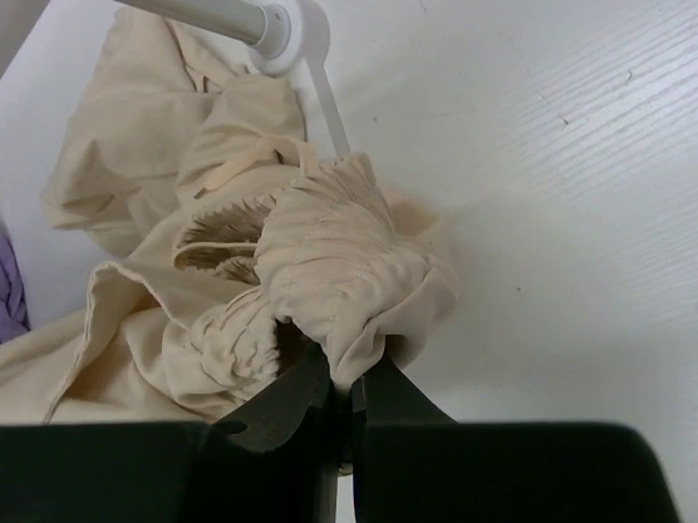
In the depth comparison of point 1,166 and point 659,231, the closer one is point 659,231.
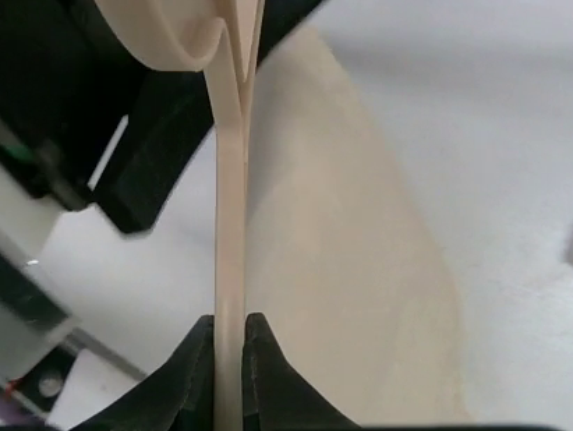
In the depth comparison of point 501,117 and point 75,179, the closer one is point 75,179.
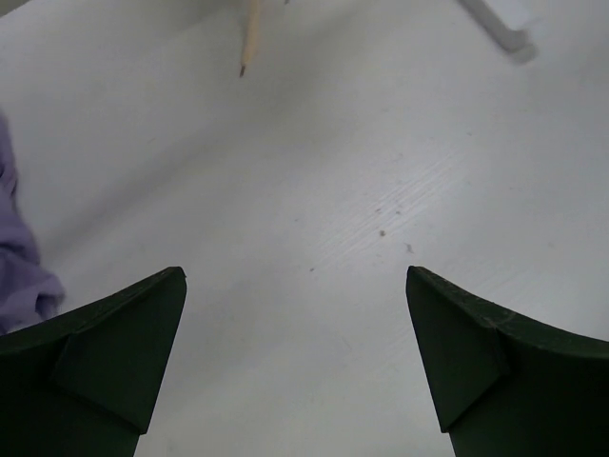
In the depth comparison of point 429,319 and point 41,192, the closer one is point 429,319.
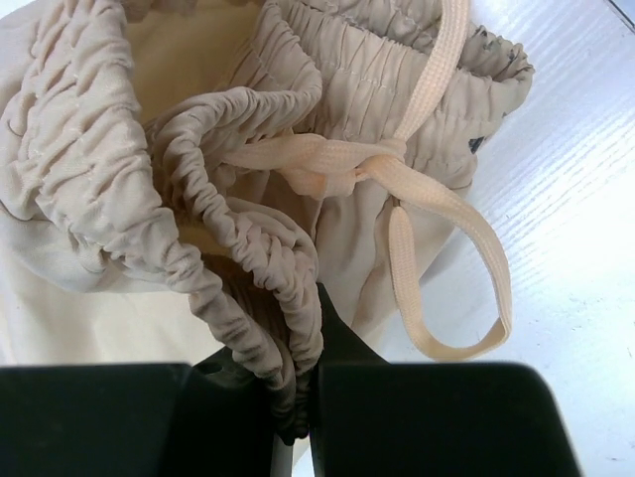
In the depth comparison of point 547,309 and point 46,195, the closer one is point 46,195.
